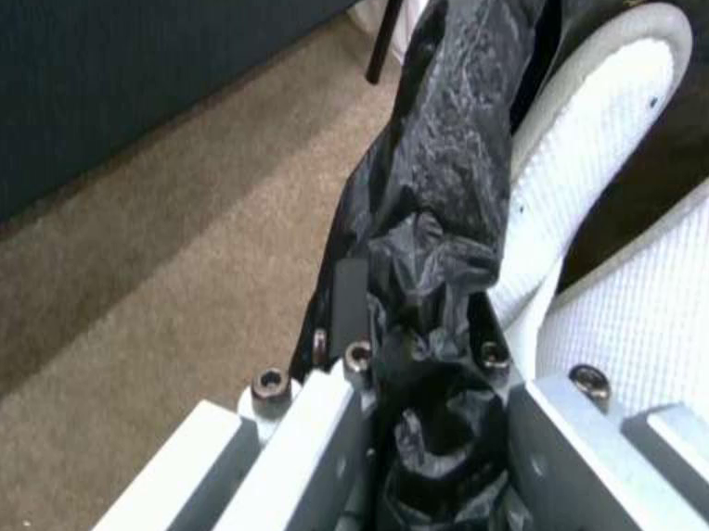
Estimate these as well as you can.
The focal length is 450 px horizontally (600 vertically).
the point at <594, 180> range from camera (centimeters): 17.2
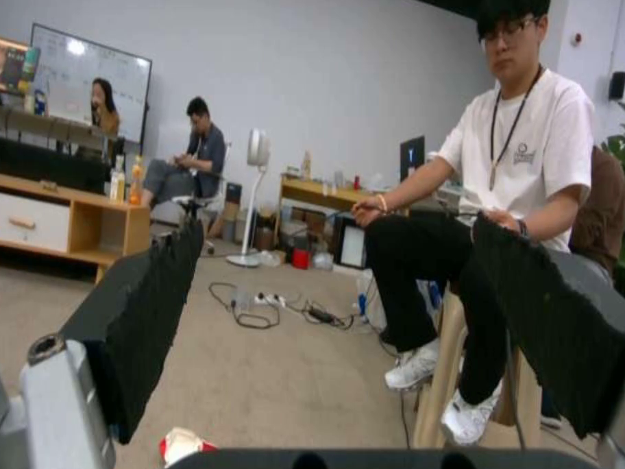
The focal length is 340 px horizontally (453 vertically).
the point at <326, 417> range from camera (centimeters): 117.7
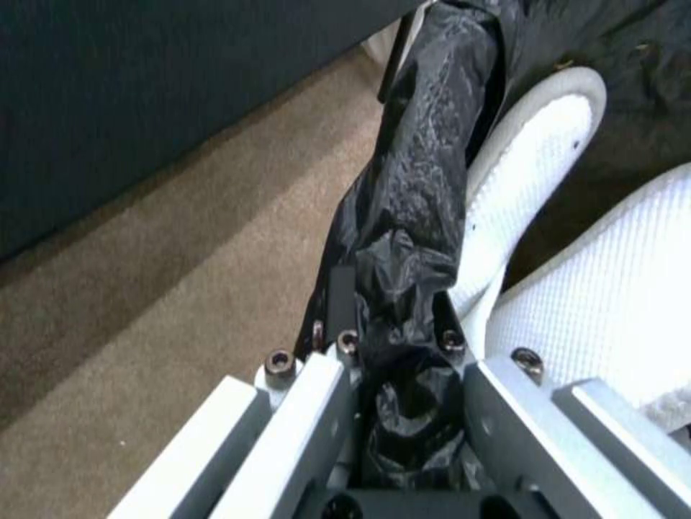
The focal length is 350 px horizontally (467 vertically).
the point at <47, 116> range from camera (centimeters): 23.8
